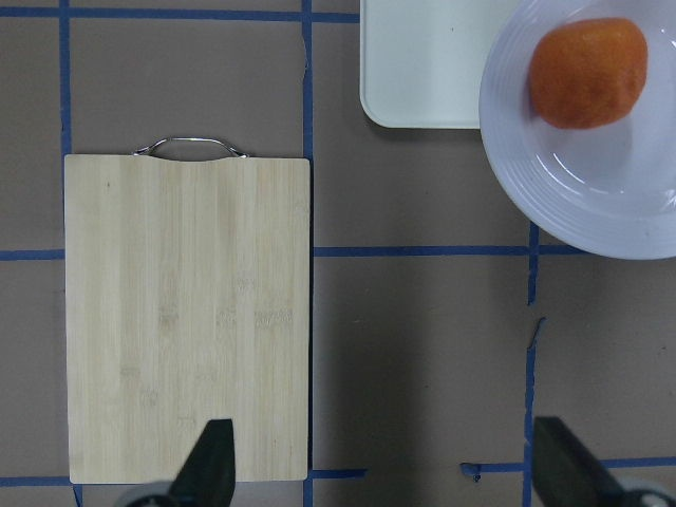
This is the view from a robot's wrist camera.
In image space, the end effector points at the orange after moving up.
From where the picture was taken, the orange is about 33 cm away.
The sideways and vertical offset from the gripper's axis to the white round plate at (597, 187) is 20 cm right and 9 cm up.
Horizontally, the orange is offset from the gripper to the right.
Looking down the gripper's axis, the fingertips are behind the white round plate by 25 cm.
